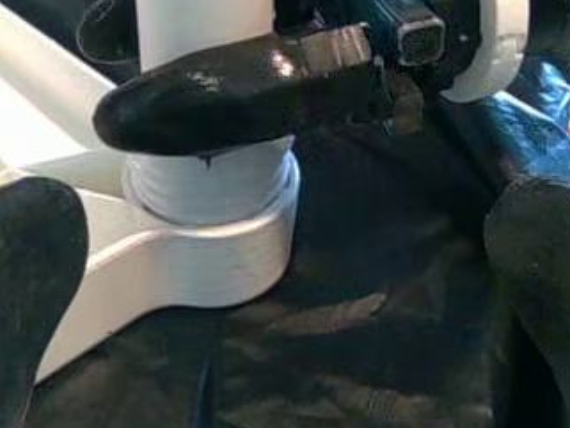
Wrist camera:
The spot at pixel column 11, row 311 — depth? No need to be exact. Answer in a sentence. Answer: Measured from the camera, the spot at pixel column 11, row 311 is 8 cm away.
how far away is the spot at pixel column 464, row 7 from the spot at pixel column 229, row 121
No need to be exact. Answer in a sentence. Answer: The distance from the spot at pixel column 229, row 121 to the spot at pixel column 464, row 7 is 7 cm.
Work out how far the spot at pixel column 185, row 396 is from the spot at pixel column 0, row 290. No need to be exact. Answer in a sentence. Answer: The spot at pixel column 185, row 396 and the spot at pixel column 0, row 290 sit about 14 cm from each other.
